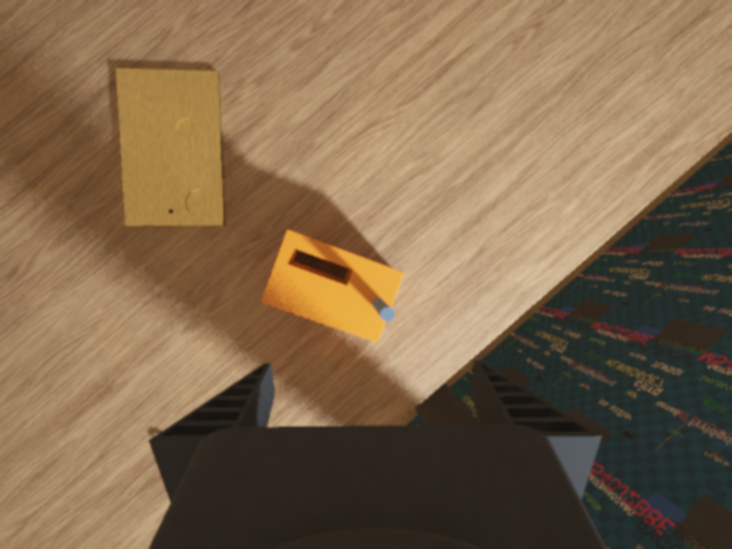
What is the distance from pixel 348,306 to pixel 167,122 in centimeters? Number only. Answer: 25.5
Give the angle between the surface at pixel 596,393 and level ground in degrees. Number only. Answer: 90
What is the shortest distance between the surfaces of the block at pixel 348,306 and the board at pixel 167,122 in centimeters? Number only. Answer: 6.7
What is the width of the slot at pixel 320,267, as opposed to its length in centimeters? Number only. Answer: 1.6
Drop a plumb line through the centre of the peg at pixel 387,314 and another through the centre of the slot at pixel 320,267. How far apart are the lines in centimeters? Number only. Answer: 6.3
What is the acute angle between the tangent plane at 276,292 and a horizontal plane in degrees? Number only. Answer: 0
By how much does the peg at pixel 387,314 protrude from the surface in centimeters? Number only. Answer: 6.0
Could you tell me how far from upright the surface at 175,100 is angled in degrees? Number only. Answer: 90
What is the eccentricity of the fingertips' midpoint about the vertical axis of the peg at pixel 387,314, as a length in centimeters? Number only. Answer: 2.8
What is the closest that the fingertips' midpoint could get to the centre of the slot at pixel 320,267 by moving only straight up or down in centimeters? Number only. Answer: 4.1
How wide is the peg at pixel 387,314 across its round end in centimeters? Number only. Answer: 1.1
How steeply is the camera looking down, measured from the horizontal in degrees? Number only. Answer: 83
